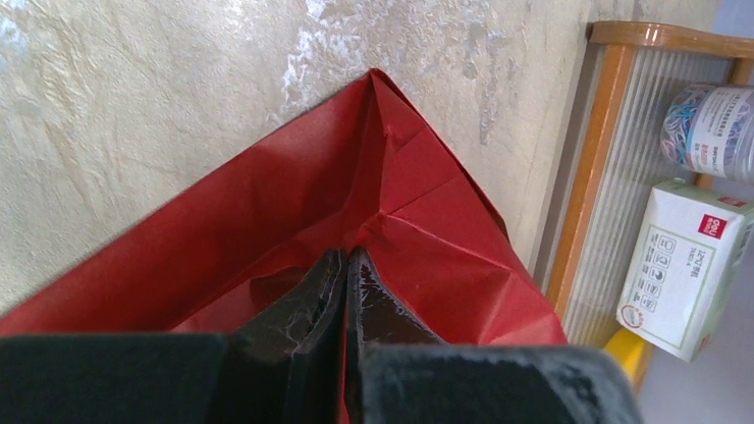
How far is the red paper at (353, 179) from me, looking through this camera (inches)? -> 7.3
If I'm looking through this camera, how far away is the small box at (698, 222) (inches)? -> 11.0
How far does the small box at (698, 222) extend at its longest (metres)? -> 0.116
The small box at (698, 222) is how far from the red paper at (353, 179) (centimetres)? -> 24.0
